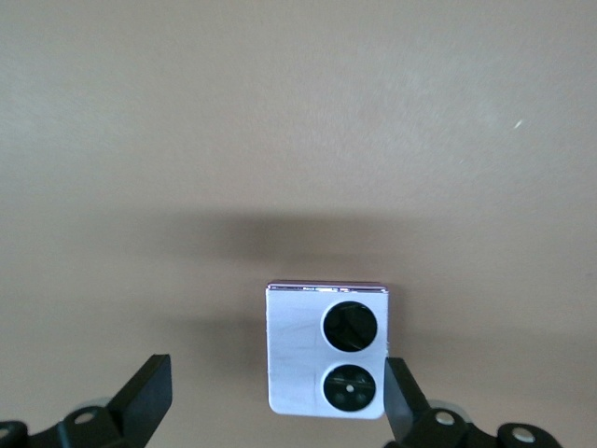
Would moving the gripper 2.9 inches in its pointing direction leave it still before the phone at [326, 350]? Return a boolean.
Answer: False
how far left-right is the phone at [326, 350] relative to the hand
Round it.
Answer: Right by 1 inch.
